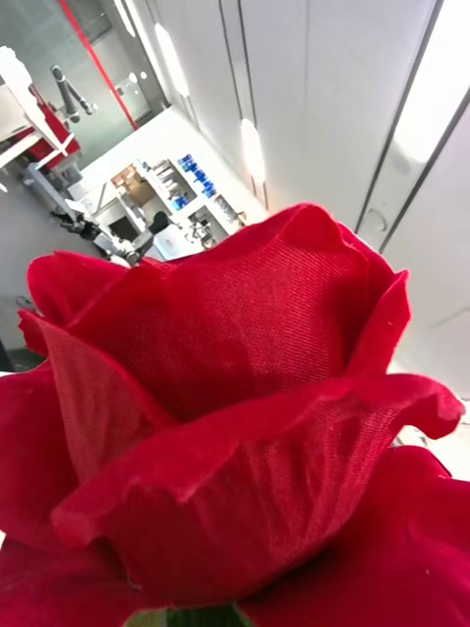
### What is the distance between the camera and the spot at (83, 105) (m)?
5.50

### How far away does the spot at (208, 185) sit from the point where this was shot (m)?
6.21

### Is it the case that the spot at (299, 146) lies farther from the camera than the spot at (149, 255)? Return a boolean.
true

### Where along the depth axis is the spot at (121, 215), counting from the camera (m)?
6.24

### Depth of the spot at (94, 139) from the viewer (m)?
6.26

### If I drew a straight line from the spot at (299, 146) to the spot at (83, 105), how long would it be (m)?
3.42

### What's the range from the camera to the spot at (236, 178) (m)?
6.31

